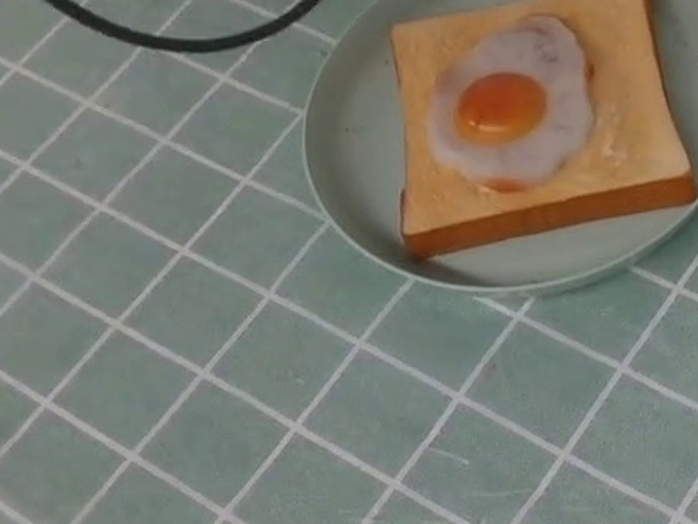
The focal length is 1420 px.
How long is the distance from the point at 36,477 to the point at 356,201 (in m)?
0.161

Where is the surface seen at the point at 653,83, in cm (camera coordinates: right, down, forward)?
(12.1, -7.2, 56.0)

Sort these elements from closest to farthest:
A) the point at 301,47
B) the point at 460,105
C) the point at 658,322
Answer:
the point at 658,322 → the point at 460,105 → the point at 301,47

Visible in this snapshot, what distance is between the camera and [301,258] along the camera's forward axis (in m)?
0.597

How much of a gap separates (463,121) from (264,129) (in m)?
0.105

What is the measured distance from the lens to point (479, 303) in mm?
558

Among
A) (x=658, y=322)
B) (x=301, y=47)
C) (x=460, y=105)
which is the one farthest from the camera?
(x=301, y=47)

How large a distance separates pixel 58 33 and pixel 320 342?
9.44 inches

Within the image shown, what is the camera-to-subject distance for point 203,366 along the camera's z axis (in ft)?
1.911

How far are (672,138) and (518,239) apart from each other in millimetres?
74

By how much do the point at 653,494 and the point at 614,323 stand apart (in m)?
0.072

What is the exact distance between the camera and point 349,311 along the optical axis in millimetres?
575

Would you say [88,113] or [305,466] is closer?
[305,466]

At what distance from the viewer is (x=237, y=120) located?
0.651 metres

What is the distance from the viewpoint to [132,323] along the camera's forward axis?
1.983 feet

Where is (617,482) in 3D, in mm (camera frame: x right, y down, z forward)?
(94, 78, 498)

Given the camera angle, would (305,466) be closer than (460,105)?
Yes

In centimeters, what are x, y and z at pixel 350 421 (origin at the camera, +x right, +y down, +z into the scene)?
(0.1, 6.0, 54.7)

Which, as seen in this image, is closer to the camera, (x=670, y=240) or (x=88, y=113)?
(x=670, y=240)

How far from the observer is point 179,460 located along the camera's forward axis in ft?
1.840

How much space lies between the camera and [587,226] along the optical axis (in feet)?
1.826

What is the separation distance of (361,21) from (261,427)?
18.7cm

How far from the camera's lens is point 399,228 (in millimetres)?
585
